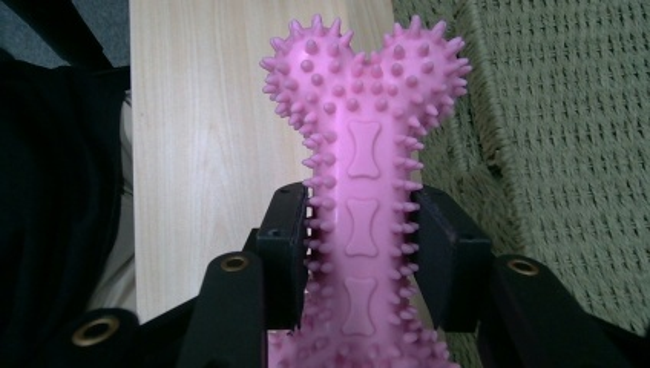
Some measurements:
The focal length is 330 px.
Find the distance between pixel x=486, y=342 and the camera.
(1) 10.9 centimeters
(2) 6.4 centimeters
(2) 6.4 centimeters

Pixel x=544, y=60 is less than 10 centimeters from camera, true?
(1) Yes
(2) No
(2) No

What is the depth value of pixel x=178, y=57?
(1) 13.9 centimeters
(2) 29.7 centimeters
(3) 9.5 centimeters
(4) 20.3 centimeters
(2) 29.7 centimeters

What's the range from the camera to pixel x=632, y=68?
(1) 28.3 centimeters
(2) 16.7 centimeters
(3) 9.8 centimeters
(1) 28.3 centimeters

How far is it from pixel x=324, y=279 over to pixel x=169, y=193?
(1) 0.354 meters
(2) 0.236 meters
(2) 0.236 meters

